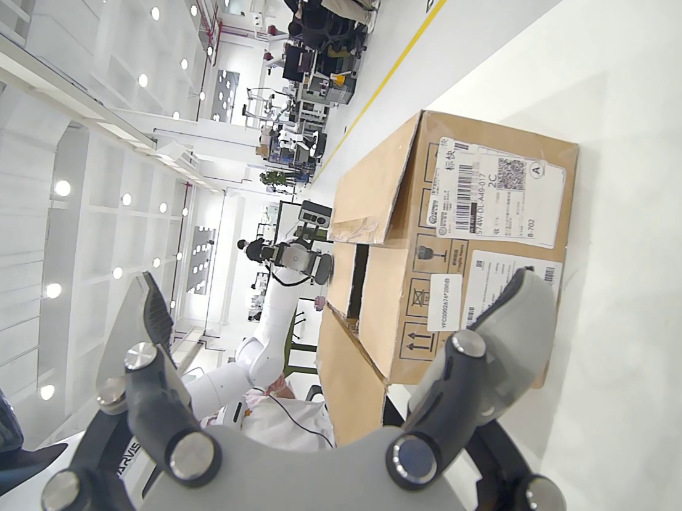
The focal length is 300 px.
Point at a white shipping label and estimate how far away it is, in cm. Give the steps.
Pixel: (496, 190)
Edge pixels: (489, 240), (503, 151)
Span in pixels = √((503 − 489)² + (240 − 151)²) = 90 px
Actual span ≈ 7.9 cm
Depth = focal length × actual span ÷ span in pixels = 300 × 7.9 ÷ 90 = 26.3 cm
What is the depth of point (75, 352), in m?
4.824
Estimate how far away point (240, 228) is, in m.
7.295
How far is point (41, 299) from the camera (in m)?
4.341
